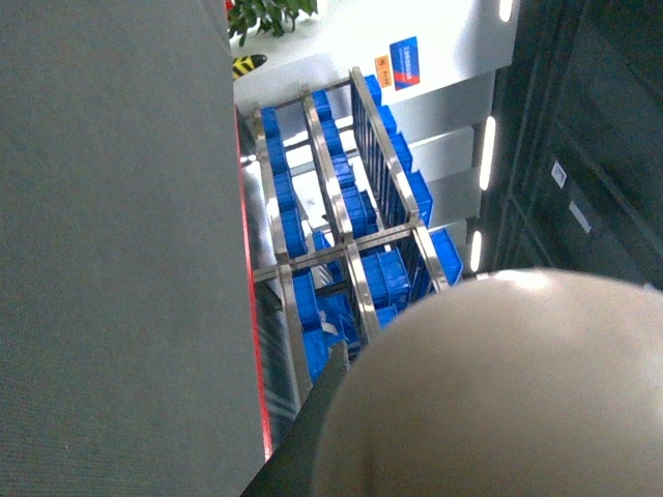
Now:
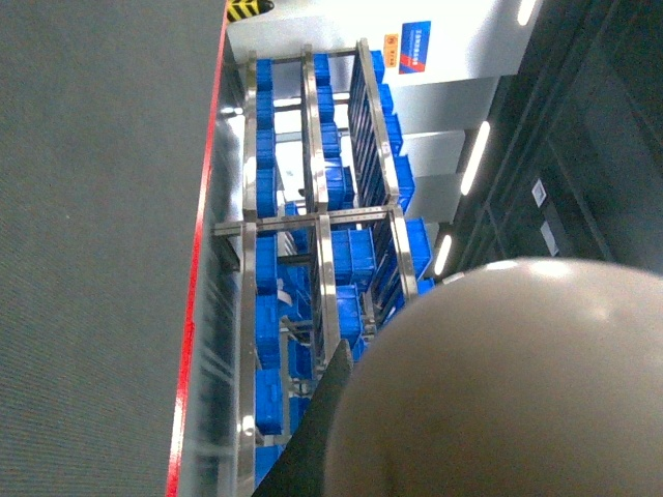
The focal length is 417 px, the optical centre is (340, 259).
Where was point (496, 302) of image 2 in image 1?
on the gripper
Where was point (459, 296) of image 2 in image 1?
on the gripper
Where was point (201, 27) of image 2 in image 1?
[221, 153]
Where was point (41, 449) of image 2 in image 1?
out of view
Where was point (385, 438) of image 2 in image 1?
on the gripper
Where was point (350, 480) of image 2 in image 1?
on the gripper
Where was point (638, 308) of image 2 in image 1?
on the gripper
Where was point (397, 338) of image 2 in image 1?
on the gripper
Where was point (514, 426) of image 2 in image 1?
on the gripper
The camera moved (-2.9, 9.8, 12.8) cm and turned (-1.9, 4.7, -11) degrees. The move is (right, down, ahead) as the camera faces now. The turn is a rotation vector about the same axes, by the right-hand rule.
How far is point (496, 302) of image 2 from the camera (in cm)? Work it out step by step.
Same point in image 1: it moves with the camera, so can't triangulate
Depth by eye ~ 7.4 cm
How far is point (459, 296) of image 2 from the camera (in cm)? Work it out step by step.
Same point in image 1: it moves with the camera, so can't triangulate
Depth by eye ~ 7.8 cm
